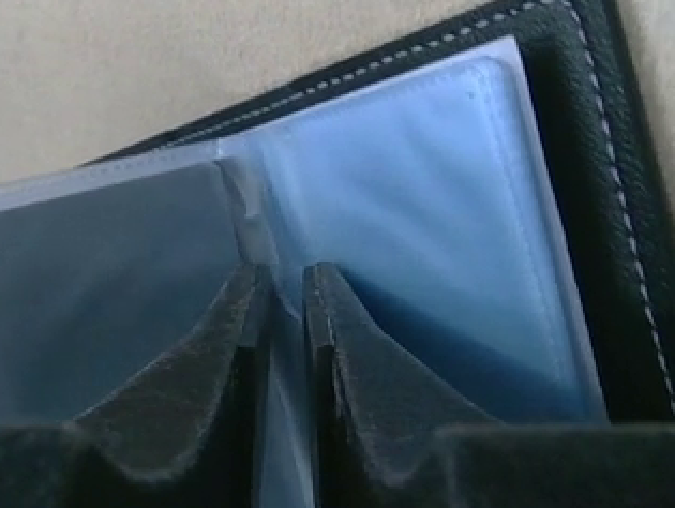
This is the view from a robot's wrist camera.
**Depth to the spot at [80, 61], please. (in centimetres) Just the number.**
20.0

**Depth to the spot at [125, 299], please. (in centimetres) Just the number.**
14.1

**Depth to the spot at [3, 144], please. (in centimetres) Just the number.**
25.0

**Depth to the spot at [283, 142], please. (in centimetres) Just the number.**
14.4

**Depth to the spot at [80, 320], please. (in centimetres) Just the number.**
13.8

